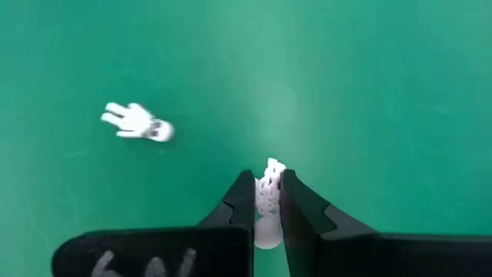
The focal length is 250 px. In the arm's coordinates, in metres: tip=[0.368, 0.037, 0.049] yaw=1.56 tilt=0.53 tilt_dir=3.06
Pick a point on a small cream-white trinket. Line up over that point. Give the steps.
Small cream-white trinket: pixel (267, 207)
Going straight down, the gripper lands at: (272, 181)
Gap right in the image ≈ -0.003 m
Gap up in the image ≈ -0.010 m
Image right, in the arm's axes = (cos(yaw), sin(yaw)) = (cos(1.56), sin(1.56)) = (0.011, 1.000)
Image up, in the arm's axes = (-sin(yaw), cos(yaw)) = (-1.000, 0.011)
Move = gap right × image right + gap up × image up = -0.003 × (0.011, 1.000) + (-0.010) × (-1.000, 0.011) = (0.010, -0.003) m
New position = tip + move = (0.368, 0.037) + (0.010, -0.003) = (0.378, 0.034) m
Distance to move = √(0.010² + (-0.003)²) = 0.010 m
Lined up before the move (within 0.02 m)? 0.010 < 0.02, so yes
